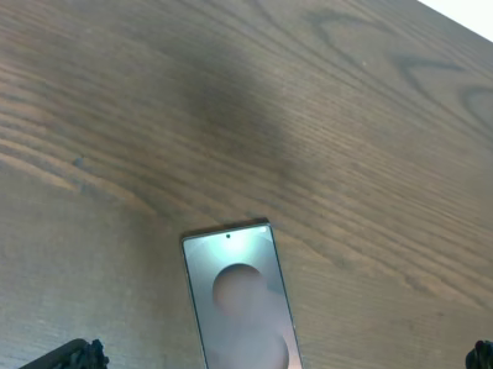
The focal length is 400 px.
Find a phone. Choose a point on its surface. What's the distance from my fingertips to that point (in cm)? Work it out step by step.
Where the fingertips would meet: pixel (282, 364), depth ≈ 9.5 cm
Phone: pixel (237, 289), depth ≈ 32.4 cm
Ahead = object depth − fingertip depth = 32.4 − 9.5 = 22.9 cm
Right of the fingertips ≈ -3.8 cm
Down from the fingertips ≈ 2.0 cm
Distance = √(ahead² + right² + down²) = √(22.9² + (-3.8)² + 2.0²) = 23.3 cm
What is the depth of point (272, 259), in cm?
33.7
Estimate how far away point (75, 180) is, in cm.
30.4
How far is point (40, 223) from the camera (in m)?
0.289
